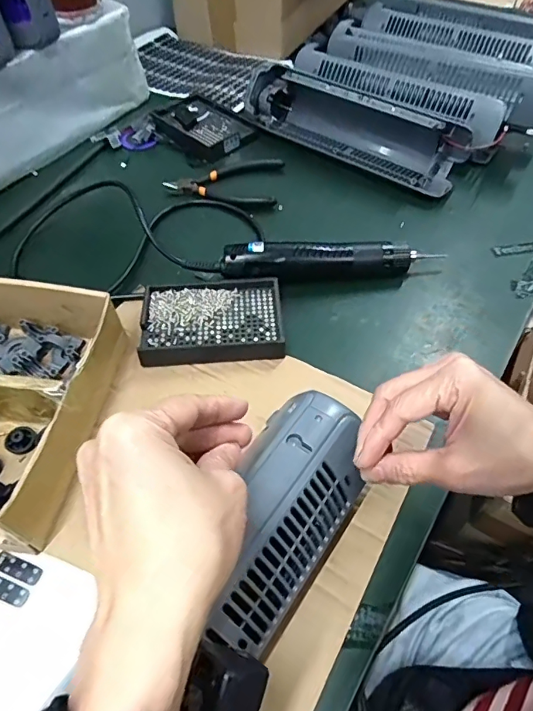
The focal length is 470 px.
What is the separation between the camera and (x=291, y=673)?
0.987 ft

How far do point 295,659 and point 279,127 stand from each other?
0.64m

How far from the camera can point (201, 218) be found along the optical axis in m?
0.57

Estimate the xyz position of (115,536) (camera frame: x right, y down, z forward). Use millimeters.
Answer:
(-58, 70, 181)

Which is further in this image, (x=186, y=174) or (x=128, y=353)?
(x=186, y=174)

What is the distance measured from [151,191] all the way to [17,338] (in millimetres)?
259

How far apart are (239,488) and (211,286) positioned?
29.7cm

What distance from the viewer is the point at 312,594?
0.32 m

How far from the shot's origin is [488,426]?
0.26 metres

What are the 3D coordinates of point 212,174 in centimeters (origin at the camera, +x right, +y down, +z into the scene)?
(-6.9, -23.3, 60.2)

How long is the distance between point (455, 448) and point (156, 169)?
536 millimetres

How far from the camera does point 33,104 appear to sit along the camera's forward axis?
1.990 feet

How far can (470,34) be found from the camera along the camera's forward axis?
2.293 ft

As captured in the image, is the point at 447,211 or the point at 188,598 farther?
the point at 447,211

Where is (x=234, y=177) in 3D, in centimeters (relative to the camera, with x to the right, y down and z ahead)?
(-4.2, -23.3, 61.2)

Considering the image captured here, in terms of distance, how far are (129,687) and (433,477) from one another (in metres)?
0.19

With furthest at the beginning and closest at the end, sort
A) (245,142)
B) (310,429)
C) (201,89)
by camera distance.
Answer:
(201,89) > (245,142) > (310,429)

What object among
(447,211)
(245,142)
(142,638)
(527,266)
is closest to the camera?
(142,638)

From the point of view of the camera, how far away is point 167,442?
20.4cm

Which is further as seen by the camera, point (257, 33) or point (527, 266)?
point (257, 33)

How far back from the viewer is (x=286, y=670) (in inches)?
11.90

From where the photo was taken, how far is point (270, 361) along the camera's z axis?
17.28 inches

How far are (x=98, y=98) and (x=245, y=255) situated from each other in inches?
15.58
